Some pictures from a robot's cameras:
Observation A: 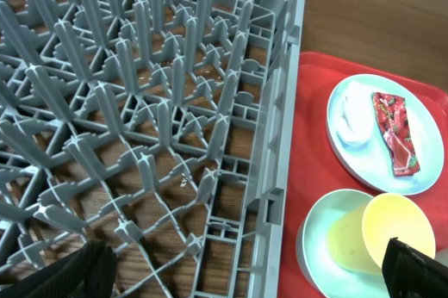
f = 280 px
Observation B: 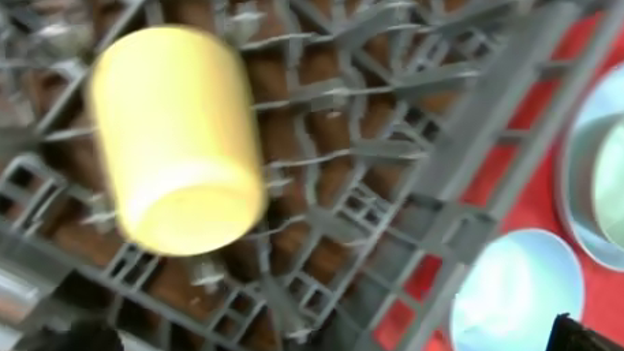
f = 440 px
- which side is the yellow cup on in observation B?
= left
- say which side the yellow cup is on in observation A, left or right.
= right
